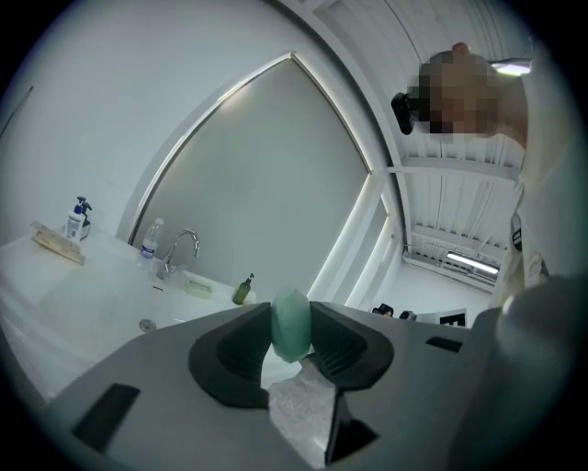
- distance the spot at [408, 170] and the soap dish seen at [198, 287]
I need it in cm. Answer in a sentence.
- The distance separating the spot at [408, 170] and the soap dish seen at [198, 287] is roughly 227.1 centimeters.
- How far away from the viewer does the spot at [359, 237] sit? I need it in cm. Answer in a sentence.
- Measured from the camera, the spot at [359, 237] is 144.4 centimeters away.
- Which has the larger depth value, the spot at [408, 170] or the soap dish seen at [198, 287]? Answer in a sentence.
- Seen from the camera, of the spot at [408, 170] and the soap dish seen at [198, 287] the further one is the spot at [408, 170].
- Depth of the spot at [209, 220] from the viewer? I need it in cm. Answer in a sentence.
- The camera is separated from the spot at [209, 220] by 74.5 centimeters.
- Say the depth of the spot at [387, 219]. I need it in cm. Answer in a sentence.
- Seen from the camera, the spot at [387, 219] lies at a depth of 215.3 centimeters.
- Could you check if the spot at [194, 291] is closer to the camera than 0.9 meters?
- yes
